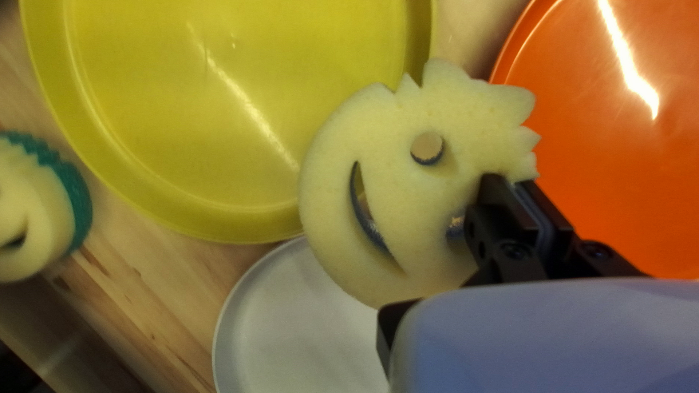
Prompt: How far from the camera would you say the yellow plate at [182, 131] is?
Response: Approximately 10.7 inches.

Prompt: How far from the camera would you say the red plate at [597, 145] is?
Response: Approximately 10.0 inches.

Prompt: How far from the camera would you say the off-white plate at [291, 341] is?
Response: Approximately 12.5 inches.

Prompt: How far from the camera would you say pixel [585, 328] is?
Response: Approximately 2.7 inches.

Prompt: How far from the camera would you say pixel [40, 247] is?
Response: Approximately 10.6 inches.

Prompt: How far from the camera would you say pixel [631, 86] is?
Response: Approximately 9.5 inches.

